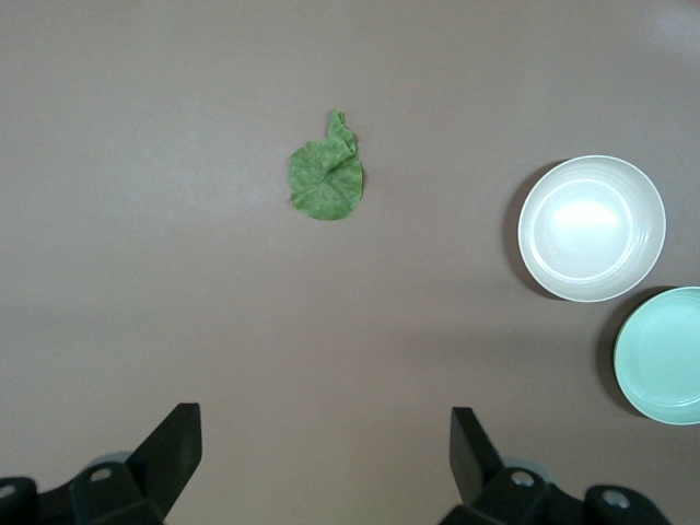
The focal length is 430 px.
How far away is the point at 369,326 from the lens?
0.610m

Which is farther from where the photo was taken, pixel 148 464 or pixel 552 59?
pixel 552 59

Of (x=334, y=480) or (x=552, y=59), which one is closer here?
(x=552, y=59)

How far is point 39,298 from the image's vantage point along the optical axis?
611 millimetres

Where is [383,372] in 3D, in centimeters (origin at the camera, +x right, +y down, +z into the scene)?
(4.3, 15.3, 61.7)

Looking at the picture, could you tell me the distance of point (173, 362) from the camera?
0.620 meters

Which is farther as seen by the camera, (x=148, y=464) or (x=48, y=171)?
(x=48, y=171)

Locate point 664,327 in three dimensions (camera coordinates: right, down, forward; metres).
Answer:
(0.443, 0.086, 0.598)

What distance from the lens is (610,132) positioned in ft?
1.889

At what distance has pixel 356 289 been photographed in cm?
60.5

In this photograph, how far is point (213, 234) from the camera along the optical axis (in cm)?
59.9

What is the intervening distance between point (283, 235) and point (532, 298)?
1.194 ft

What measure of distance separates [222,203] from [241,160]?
6.6 centimetres

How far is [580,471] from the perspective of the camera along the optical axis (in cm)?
63.0

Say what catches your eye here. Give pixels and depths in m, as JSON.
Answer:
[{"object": "lettuce", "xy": [326, 175], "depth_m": 0.581}]

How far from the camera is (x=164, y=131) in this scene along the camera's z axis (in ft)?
1.915

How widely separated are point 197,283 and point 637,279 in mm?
612

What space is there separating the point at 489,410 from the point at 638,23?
568 mm
